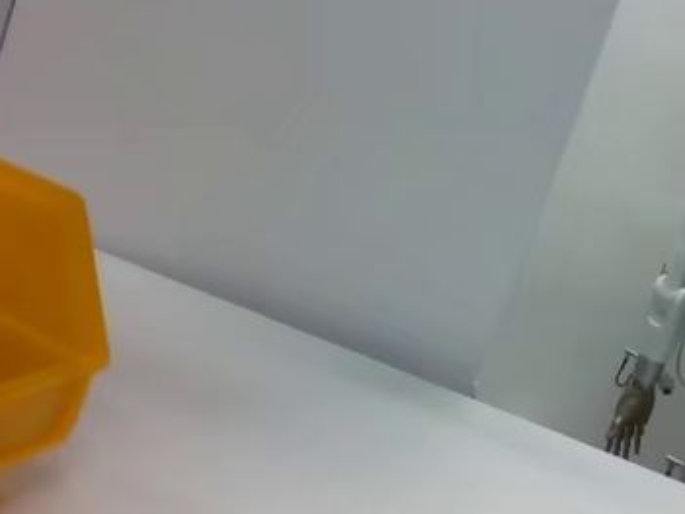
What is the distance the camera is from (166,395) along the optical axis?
2.122 feet

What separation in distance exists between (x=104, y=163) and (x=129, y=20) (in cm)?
10.3

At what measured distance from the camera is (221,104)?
0.83 meters

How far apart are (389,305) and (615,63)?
172.3 centimetres

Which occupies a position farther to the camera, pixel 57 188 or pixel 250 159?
pixel 250 159

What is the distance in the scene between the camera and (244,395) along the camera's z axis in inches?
26.91

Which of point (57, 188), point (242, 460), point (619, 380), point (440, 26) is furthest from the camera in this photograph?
point (619, 380)

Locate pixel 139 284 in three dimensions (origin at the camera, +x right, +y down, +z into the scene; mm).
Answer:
(-138, 18, 814)

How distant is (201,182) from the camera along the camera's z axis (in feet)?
2.76

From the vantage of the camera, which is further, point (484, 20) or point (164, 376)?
point (484, 20)

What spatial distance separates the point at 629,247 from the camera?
2462 millimetres

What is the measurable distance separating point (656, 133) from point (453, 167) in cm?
171.2

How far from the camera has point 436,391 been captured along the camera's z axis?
80.2 centimetres

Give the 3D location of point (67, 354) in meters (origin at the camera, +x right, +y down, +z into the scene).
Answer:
(-0.113, 0.040, 0.495)

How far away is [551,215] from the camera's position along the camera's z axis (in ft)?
8.17

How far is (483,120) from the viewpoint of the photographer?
807mm

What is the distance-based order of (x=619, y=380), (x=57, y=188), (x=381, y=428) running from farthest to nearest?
(x=619, y=380), (x=381, y=428), (x=57, y=188)

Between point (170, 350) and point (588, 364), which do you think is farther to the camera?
point (588, 364)

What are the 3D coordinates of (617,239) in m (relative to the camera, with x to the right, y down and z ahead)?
(0.574, -0.037, 2.466)

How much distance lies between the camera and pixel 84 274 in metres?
0.50

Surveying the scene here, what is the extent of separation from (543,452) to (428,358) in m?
0.12

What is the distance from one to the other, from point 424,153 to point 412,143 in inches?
0.42

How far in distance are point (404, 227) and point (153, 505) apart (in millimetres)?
347
